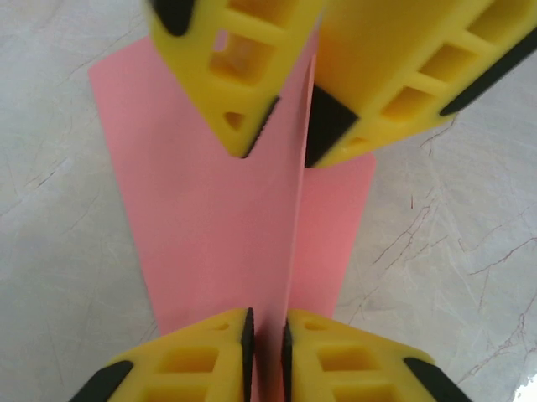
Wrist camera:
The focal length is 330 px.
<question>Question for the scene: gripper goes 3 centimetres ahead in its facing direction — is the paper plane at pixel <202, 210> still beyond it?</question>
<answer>yes</answer>
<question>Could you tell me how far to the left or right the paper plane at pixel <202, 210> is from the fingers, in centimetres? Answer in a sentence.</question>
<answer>The left-right offset of the paper plane at pixel <202, 210> with respect to the end effector is 2.4 centimetres left.</answer>
